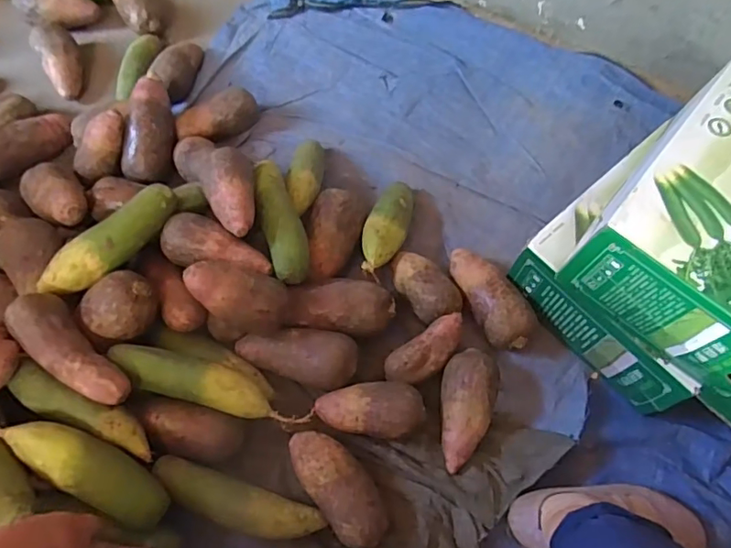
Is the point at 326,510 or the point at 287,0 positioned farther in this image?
the point at 287,0

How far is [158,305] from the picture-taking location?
0.72m

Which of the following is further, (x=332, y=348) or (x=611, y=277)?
(x=332, y=348)

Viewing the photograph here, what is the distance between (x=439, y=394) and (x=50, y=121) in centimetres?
76.9

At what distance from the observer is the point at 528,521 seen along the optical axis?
2.063 ft

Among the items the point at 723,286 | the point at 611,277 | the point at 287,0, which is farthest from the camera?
the point at 287,0

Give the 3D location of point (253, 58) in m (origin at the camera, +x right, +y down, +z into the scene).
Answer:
(-0.214, -0.411, 1.031)

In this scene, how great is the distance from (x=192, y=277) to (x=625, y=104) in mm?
786

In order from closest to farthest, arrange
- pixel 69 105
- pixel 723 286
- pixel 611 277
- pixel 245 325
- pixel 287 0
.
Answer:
pixel 723 286
pixel 611 277
pixel 245 325
pixel 69 105
pixel 287 0

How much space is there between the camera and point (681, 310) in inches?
22.17

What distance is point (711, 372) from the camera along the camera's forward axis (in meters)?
0.60

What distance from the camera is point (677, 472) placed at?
715mm

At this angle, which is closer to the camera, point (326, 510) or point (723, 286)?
point (723, 286)

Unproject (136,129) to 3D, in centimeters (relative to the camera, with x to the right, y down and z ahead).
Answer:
(-36.0, -22.6, 84.9)

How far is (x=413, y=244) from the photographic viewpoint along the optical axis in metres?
0.86

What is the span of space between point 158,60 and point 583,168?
0.74 m

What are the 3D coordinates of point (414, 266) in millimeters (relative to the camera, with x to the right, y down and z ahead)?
(71, -11, 781)

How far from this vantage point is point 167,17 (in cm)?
103.7

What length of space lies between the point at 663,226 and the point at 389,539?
47.8 cm

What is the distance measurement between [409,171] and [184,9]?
1.853ft

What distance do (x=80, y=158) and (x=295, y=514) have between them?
2.052ft

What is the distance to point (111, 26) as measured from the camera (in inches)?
41.40

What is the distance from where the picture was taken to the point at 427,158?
0.93 m
